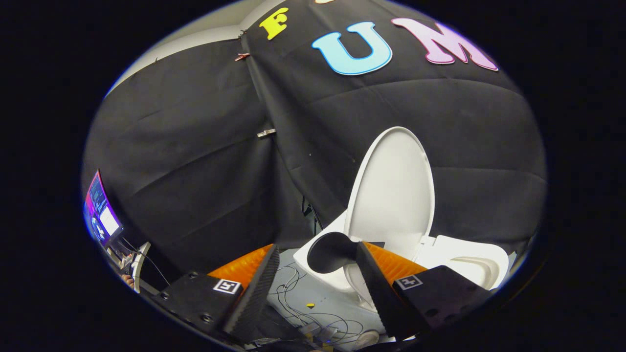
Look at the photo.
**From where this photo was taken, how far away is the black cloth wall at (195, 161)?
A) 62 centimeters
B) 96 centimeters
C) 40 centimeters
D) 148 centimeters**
A) 62 centimeters

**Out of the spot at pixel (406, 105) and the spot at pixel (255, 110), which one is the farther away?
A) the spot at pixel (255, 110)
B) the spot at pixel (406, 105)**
A) the spot at pixel (255, 110)

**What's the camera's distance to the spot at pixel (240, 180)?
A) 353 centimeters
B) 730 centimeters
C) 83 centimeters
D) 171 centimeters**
C) 83 centimeters

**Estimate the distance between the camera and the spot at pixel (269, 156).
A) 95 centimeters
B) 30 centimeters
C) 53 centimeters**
A) 95 centimeters

